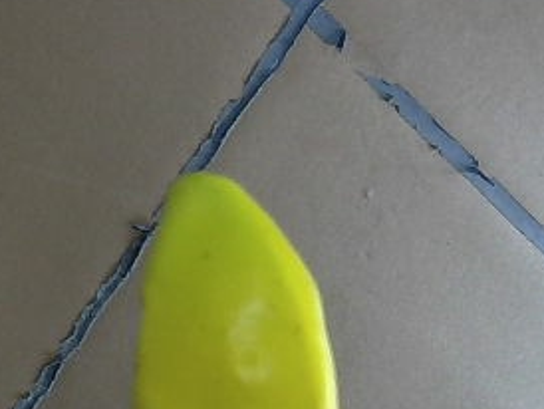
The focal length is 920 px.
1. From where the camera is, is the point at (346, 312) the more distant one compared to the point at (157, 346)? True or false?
true
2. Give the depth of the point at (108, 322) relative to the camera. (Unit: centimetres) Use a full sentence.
The point at (108, 322) appears at a camera distance of 36 centimeters.
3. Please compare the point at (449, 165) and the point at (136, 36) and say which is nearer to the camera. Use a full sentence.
In the comparison between the point at (449, 165) and the point at (136, 36), the closer to the camera is the point at (136, 36).
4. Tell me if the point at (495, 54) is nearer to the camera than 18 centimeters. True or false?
false
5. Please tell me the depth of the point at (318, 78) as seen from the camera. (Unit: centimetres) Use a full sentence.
The distance between the lens and the point at (318, 78) is 39 centimeters.
